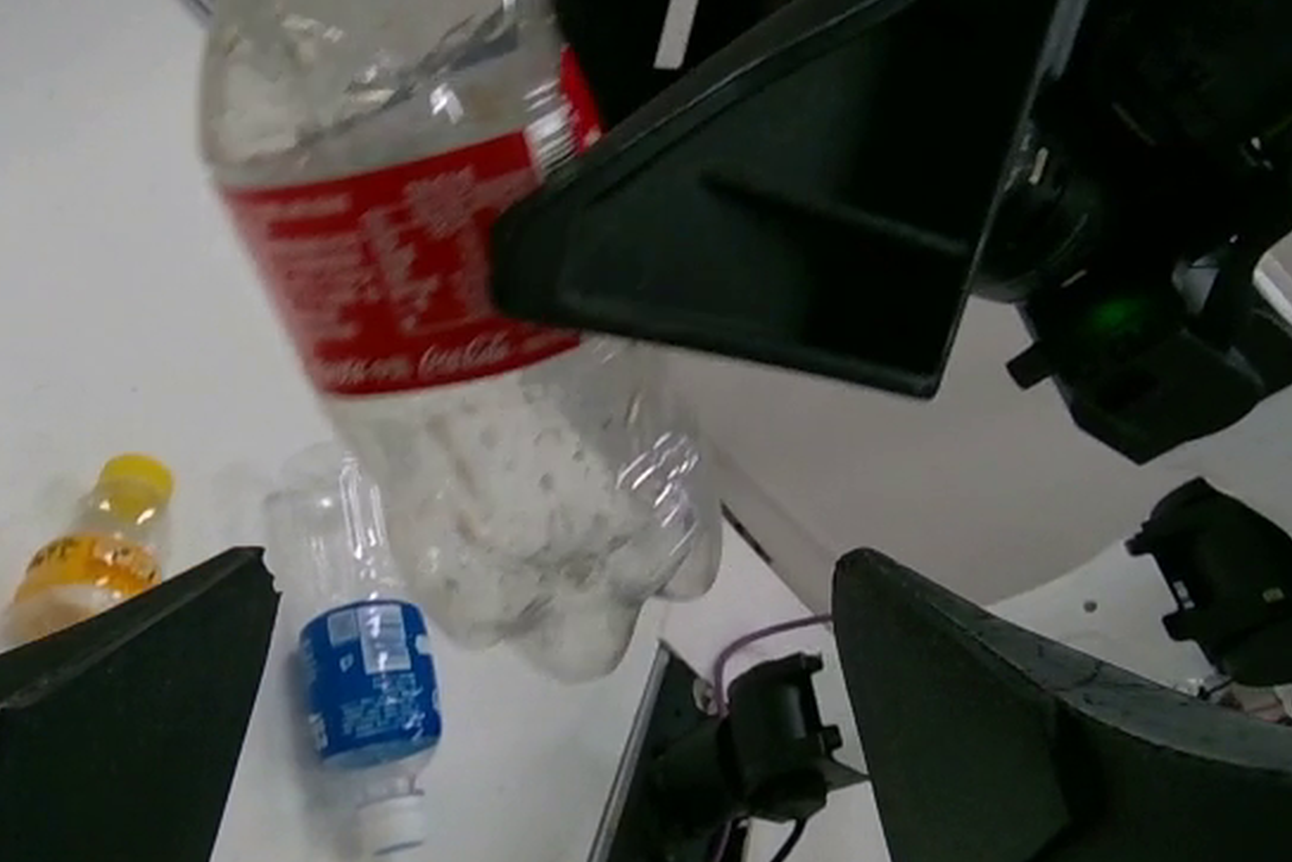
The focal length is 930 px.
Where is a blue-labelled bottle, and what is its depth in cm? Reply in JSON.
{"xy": [350, 611], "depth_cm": 45.0}
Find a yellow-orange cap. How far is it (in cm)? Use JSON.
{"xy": [129, 468], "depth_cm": 42.3}
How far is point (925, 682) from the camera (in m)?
0.11
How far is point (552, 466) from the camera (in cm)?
13.7
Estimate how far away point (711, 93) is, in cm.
11.7
